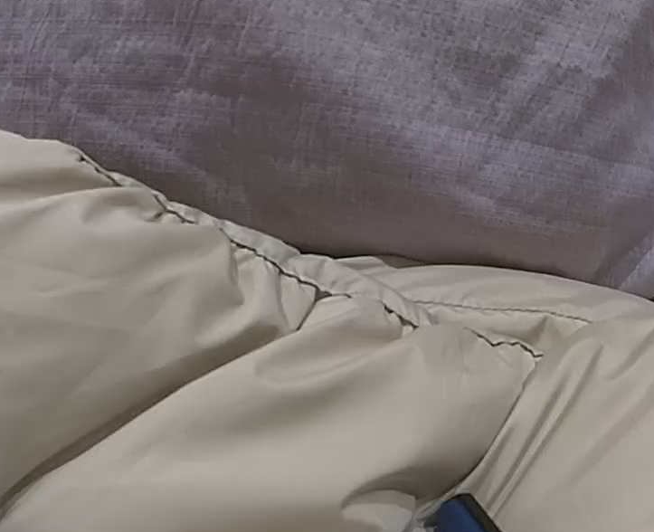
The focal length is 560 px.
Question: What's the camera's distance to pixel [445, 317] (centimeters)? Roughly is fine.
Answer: ~15 centimeters

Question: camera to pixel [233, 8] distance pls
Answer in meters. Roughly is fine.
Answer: ~0.14 meters

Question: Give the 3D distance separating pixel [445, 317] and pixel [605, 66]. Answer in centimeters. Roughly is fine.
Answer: ~10 centimeters

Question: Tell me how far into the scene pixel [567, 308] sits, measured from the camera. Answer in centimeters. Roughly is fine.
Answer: ~16 centimeters

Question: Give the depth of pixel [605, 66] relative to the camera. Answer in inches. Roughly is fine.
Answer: ~6 inches

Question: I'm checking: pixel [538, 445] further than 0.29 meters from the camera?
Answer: no

